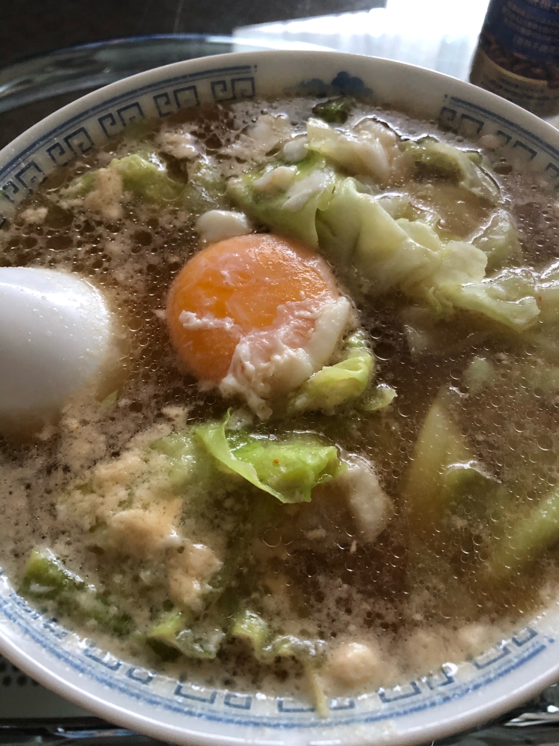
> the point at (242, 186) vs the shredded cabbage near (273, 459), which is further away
point at (242, 186)
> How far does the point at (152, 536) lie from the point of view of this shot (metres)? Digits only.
0.163
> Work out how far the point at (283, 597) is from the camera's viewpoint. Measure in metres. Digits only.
0.166
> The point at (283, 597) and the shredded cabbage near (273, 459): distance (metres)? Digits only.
0.031
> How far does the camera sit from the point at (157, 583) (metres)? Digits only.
0.163
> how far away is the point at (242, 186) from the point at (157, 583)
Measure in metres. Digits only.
0.115
